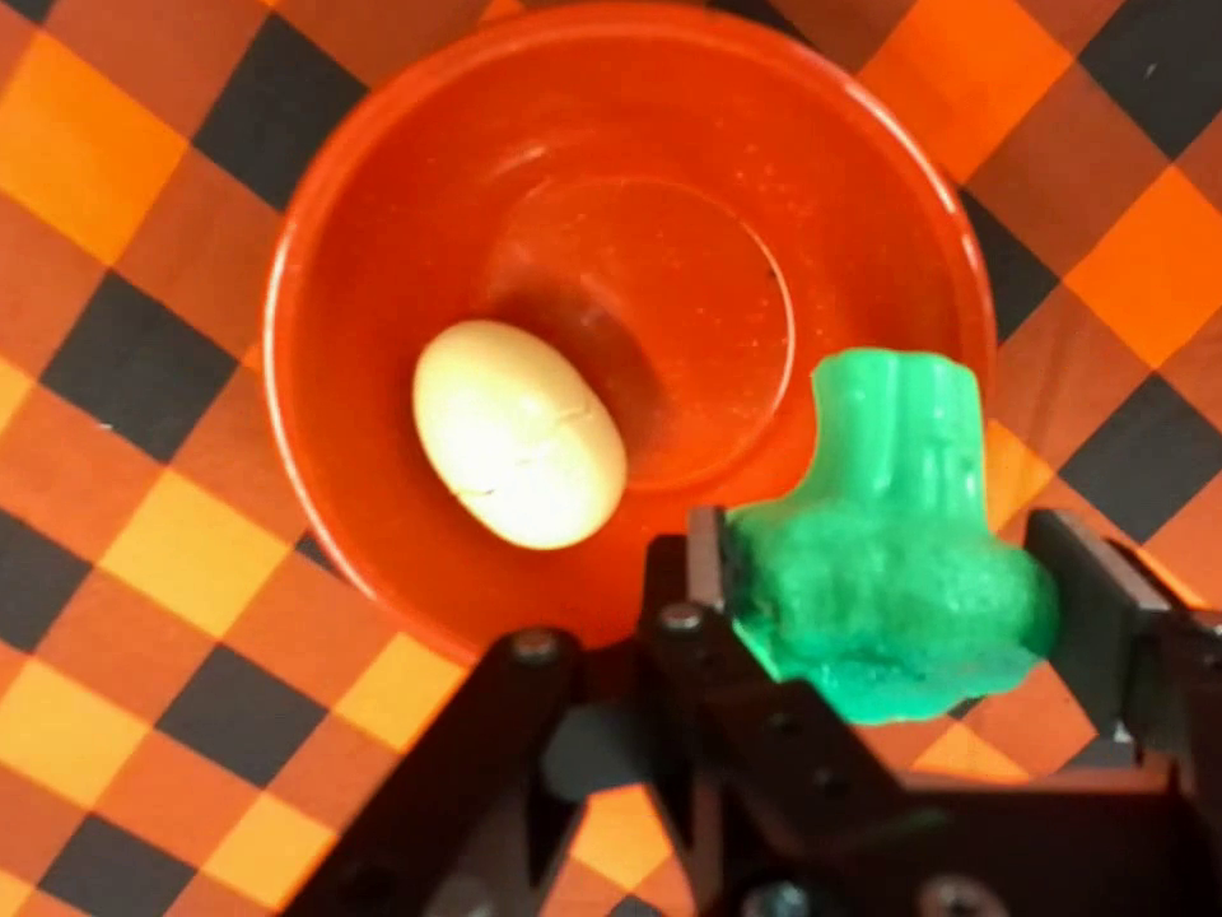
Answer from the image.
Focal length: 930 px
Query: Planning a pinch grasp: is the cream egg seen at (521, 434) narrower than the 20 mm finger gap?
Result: No
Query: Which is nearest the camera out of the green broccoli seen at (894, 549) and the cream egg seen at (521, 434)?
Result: green broccoli
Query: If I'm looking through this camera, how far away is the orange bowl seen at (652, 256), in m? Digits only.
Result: 0.253
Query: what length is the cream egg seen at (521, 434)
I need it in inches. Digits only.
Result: 2.5
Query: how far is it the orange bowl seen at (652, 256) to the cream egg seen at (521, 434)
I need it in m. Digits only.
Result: 0.063
